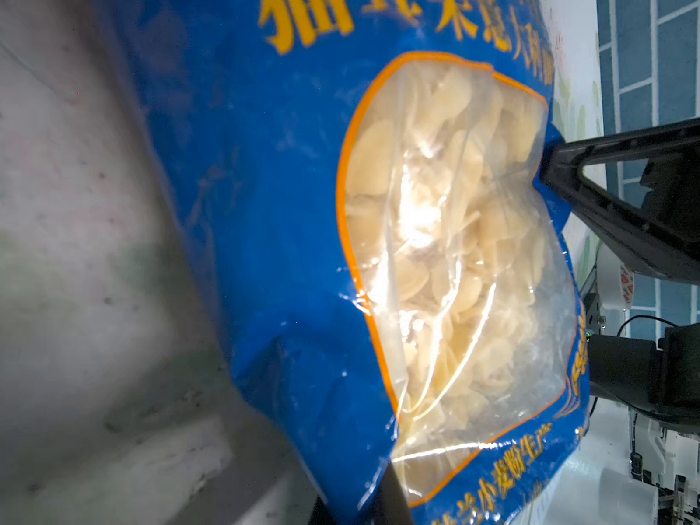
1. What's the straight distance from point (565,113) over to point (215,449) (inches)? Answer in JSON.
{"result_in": 16}
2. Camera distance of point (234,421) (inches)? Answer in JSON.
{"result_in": 4}
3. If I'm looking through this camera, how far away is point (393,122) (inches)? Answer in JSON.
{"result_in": 3}
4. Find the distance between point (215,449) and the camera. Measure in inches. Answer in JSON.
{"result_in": 4}
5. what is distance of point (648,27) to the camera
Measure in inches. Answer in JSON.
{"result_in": 16}
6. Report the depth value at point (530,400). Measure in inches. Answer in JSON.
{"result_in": 4}
